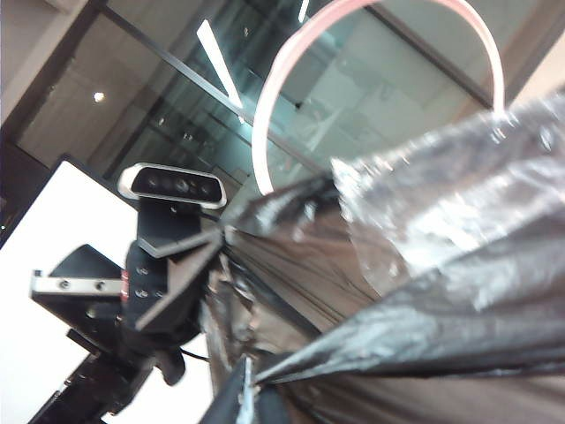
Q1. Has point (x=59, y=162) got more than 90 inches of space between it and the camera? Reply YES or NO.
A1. NO.

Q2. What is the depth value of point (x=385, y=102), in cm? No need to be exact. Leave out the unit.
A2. 281

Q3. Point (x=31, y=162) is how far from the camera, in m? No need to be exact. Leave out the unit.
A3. 2.57

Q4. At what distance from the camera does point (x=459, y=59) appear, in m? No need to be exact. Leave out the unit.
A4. 2.72

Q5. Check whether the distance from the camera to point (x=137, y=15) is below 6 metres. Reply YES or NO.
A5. YES.

